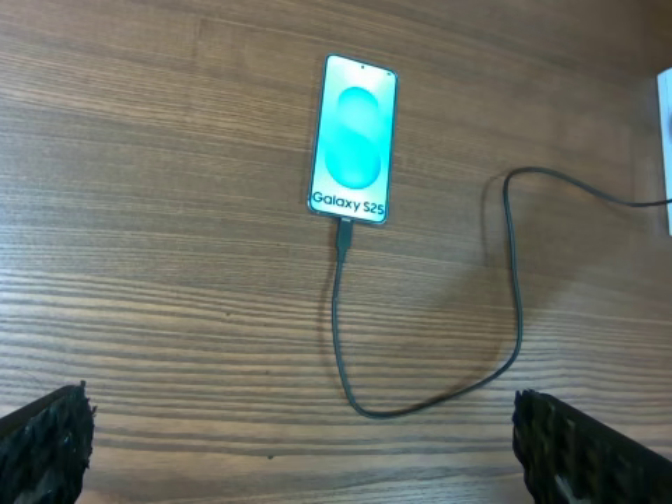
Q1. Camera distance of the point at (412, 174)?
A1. roughly 41.7 cm

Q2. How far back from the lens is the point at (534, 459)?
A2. roughly 9.5 cm

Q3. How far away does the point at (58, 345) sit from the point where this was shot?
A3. roughly 29.7 cm

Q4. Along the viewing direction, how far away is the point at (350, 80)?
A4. roughly 40.2 cm

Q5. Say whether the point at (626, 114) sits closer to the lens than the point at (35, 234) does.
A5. nope

